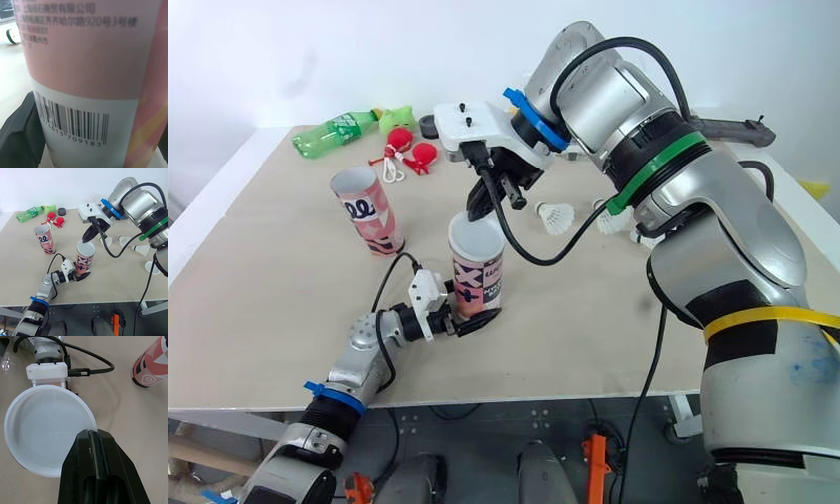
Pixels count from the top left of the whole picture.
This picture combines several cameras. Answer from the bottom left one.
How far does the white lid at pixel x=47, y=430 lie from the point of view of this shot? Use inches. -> The camera is 4.3 in from the white lid at pixel x=47, y=430.
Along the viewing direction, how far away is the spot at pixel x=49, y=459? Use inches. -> It's 4.2 in away.
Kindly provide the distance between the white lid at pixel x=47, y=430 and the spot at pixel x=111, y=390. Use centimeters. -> roughly 20.1 cm
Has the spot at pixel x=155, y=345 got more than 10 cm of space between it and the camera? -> Yep.
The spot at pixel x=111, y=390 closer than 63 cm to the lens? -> Yep.
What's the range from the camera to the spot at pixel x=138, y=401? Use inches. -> Looks like 11.2 in.
